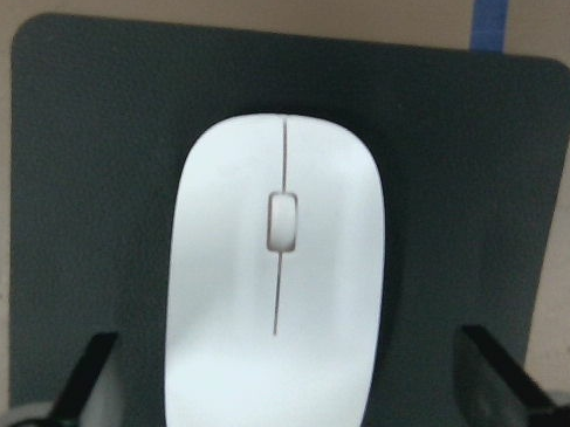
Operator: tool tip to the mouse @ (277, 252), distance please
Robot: Approximately 3.5 cm.
